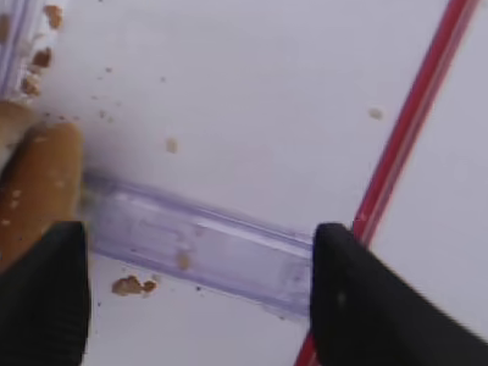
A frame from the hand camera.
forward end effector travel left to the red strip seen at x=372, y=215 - 121 mm
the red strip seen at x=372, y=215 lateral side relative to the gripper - Right
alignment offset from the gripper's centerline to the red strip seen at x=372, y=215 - Right by 74 mm and down by 64 mm
